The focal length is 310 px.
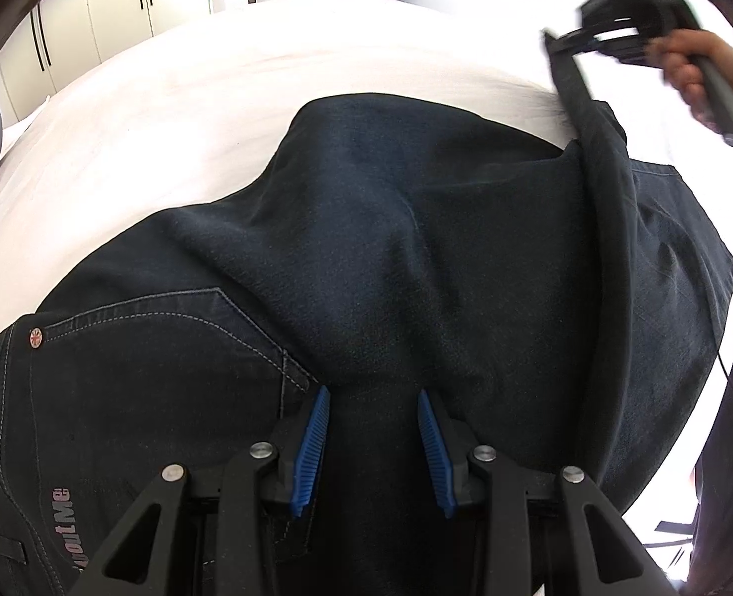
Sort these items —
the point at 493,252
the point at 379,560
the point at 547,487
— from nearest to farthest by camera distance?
the point at 547,487 < the point at 379,560 < the point at 493,252

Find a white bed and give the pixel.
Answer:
(173, 95)

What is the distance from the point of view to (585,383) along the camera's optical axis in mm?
110

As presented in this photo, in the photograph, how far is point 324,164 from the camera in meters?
0.151

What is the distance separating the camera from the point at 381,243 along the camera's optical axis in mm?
140

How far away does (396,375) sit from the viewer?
0.122 metres

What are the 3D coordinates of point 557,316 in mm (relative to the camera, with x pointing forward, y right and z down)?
(121, 87, 7)

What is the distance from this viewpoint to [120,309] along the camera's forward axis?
0.129 meters

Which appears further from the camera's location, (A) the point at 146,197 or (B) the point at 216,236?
(A) the point at 146,197

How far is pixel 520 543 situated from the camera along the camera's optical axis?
0.041 meters

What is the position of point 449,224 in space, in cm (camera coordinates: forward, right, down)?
(14.7, 4.1, -3.7)

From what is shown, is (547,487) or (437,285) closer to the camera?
(547,487)

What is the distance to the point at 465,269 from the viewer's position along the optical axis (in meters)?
0.138

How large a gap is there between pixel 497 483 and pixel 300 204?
0.139m

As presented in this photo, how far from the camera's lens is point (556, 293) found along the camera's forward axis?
0.123 m

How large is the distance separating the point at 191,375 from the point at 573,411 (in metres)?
0.173

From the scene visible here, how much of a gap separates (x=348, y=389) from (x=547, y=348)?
3.48 inches

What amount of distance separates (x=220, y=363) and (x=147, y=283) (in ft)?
0.214
